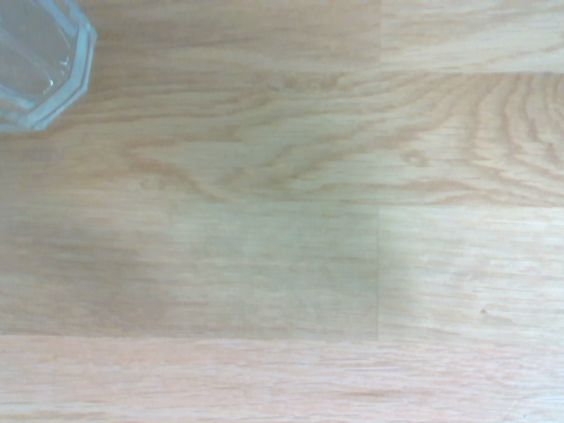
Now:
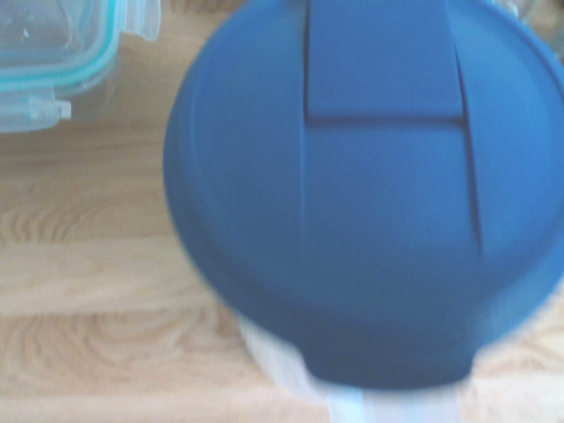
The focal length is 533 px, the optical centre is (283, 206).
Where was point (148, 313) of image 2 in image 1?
out of view
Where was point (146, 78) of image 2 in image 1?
out of view
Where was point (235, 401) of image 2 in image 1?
out of view
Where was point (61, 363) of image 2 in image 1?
[528, 162]
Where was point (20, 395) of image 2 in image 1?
[472, 208]
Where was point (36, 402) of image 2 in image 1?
[499, 220]
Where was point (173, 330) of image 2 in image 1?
out of view
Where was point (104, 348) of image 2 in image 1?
out of view
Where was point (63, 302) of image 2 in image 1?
[517, 63]
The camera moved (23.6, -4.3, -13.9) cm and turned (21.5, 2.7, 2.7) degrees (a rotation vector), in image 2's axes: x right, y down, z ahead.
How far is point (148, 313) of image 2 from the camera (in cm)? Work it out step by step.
Match in image 1: out of view, so can't triangulate
Estimated depth ≈ 37.2 cm
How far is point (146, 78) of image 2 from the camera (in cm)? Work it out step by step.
Match in image 1: out of view, so can't triangulate
Estimated depth ≈ 46.3 cm
